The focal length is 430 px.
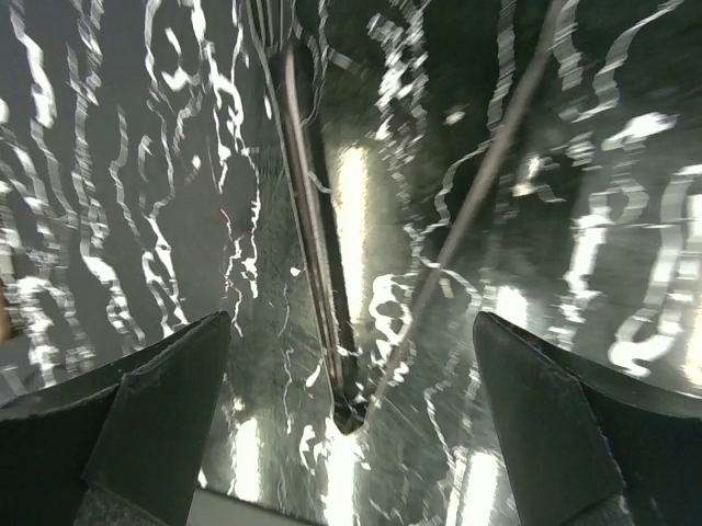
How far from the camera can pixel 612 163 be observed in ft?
0.642

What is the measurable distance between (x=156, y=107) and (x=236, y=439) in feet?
0.778

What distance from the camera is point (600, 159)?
0.197 meters

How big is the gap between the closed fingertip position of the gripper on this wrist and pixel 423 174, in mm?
107

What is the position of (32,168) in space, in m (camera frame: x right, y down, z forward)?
(-0.232, -0.072, 0.305)

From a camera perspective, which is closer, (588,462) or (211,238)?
(588,462)

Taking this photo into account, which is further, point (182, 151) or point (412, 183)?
point (182, 151)

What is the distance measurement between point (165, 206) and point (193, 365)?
19.3 cm

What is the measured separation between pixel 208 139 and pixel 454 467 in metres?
0.252

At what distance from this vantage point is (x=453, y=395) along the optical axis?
0.255 meters

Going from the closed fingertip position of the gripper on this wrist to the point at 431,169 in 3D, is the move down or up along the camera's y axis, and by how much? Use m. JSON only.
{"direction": "up", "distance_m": 0.070}

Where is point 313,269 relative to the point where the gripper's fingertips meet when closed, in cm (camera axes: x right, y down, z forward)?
(-2.4, -1.9, 11.0)

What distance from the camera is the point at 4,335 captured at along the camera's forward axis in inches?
14.34

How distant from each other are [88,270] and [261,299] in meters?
0.146

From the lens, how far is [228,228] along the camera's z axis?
26.9 centimetres

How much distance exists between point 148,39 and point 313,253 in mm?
158

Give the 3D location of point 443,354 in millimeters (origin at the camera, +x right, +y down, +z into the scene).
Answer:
(51, 50, 249)

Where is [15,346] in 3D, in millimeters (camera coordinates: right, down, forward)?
(-296, 69, 371)

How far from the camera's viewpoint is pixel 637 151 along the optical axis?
0.191 m

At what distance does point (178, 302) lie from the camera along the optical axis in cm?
29.9

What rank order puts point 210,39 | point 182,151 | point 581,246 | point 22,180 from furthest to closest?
point 22,180 > point 182,151 > point 210,39 > point 581,246

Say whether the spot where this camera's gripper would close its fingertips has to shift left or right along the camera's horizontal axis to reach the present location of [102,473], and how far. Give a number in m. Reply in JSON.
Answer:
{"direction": "left", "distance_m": 0.043}

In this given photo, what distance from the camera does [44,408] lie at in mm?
72

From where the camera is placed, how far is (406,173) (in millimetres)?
226

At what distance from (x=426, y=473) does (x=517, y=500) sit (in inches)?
6.99

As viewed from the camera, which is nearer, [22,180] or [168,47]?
[168,47]

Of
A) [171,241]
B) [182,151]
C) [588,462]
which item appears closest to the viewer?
[588,462]
